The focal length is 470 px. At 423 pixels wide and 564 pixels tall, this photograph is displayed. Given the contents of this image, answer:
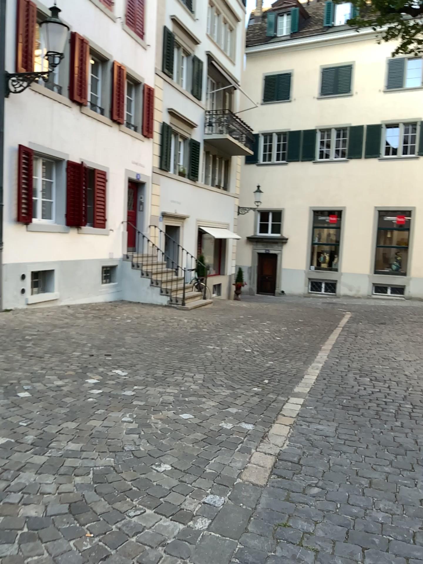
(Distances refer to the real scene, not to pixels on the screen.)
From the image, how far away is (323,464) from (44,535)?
1.63 m

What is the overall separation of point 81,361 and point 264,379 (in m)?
1.87

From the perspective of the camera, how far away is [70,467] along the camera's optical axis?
101 inches

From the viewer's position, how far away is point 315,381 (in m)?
4.67

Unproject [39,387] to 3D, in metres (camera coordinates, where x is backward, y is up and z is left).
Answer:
(-3.88, -0.92, 1.41)

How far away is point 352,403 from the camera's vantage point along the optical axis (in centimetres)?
400

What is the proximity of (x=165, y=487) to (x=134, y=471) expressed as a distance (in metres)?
0.22

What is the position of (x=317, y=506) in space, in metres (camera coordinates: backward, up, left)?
(-2.37, -1.16, -0.54)

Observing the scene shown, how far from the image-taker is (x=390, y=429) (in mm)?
3420

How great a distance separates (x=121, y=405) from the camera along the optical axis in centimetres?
362

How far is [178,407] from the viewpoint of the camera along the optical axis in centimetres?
366

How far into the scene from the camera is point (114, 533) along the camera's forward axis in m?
2.05

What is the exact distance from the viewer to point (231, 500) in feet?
7.81

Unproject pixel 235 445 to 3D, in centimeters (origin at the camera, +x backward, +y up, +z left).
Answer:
(-303, -109, -16)

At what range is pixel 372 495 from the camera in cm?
249
